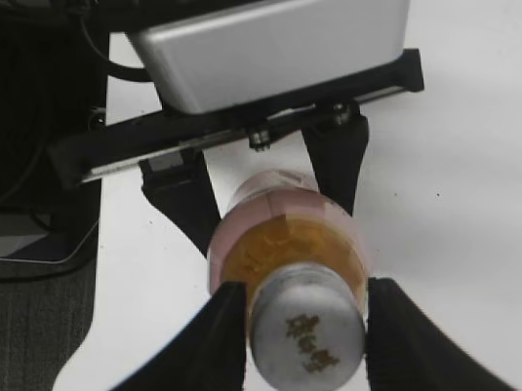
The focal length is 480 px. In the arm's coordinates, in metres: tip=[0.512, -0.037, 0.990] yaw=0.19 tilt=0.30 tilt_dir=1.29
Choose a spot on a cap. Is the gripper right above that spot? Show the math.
Cap: at (307, 331)
Going straight down, the gripper lands at: (308, 316)
Offset right in the picture ~ -0.001 m
Offset up in the picture ~ -0.001 m
Picture right, in the arm's axes = (cos(yaw), sin(yaw)) = (cos(0.19), sin(0.19)) = (0.982, 0.189)
Picture up, in the arm's axes = (-sin(yaw), cos(yaw)) = (-0.189, 0.982)
Move = offset right * picture right + offset up * picture up = -0.001 * (0.982, 0.189) + (-0.001) * (-0.189, 0.982) = (-0.001, -0.001) m
Target = tip + move = (0.512, -0.037) + (-0.001, -0.001) = (0.511, -0.038) m
Length of the move = sqrt((-0.001)**2 + (-0.001)**2) = 0.001 m
Lined up (within 0.02 m)? 0.001 < 0.02, so yes
